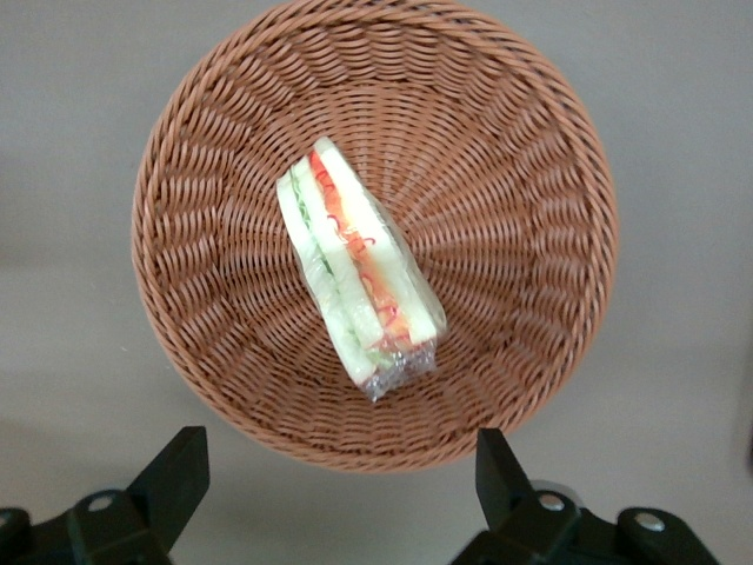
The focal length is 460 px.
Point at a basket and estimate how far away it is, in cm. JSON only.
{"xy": [530, 154], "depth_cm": 28.6}
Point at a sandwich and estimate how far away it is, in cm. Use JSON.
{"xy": [354, 271], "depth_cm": 22.9}
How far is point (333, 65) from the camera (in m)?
0.278
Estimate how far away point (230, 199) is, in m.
0.313
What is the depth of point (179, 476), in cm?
12.6
